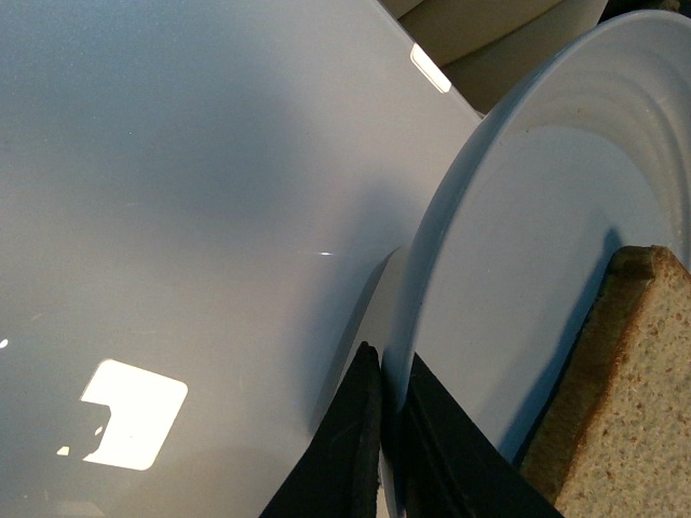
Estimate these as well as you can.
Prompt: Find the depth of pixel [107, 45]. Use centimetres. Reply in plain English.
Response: The depth of pixel [107, 45] is 33 centimetres.

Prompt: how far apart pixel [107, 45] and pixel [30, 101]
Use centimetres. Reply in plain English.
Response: The direct distance between pixel [107, 45] and pixel [30, 101] works out to 7 centimetres.

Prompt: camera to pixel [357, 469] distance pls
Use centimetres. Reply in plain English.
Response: In camera coordinates, pixel [357, 469] has a depth of 6 centimetres.

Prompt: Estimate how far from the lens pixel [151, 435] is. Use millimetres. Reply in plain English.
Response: The z-distance from the camera to pixel [151, 435] is 342 millimetres.

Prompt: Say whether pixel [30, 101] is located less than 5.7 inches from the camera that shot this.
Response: no

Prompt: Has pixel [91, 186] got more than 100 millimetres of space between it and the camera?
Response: yes

